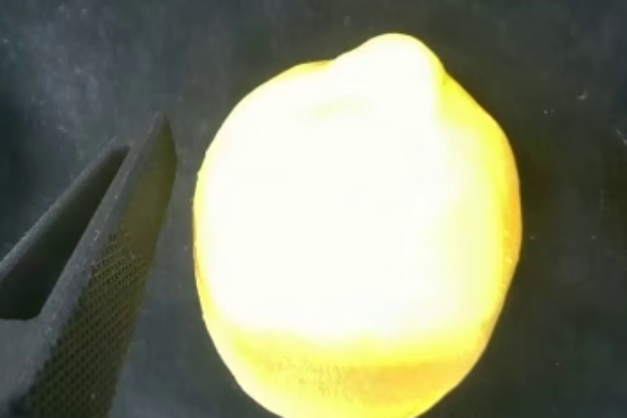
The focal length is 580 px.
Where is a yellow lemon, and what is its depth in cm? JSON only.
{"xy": [356, 193], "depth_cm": 9.2}
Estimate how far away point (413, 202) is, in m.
0.09
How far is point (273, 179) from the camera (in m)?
0.10
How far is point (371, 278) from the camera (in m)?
0.09
